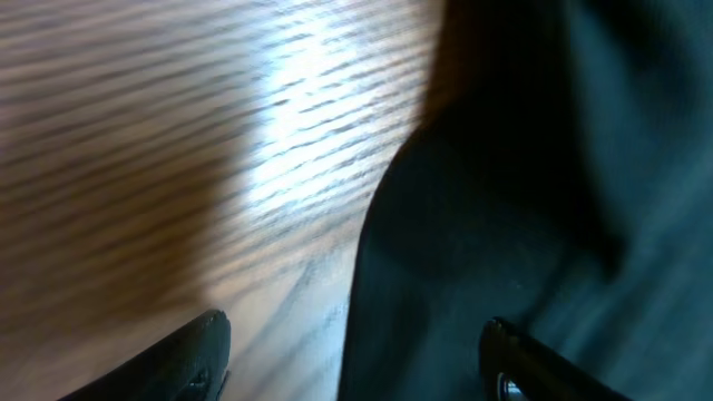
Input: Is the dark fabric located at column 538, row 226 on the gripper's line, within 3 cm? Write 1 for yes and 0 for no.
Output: 0
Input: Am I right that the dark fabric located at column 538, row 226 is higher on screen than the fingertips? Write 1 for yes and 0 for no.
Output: 1.
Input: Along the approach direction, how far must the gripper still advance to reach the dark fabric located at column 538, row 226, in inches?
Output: Along the tool axis, the dark fabric located at column 538, row 226 sits beyond the tool tip by 2.1 in.
